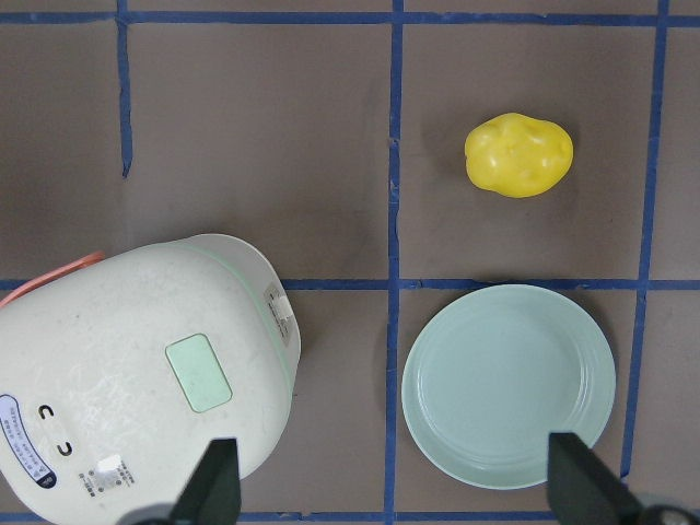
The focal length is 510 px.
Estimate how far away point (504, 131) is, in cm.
42.1
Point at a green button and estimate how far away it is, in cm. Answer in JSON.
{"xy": [193, 360], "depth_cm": 29.8}
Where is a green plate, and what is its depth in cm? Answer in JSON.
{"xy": [511, 366], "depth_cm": 49.3}
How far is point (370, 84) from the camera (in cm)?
46.1
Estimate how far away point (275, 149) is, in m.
0.467
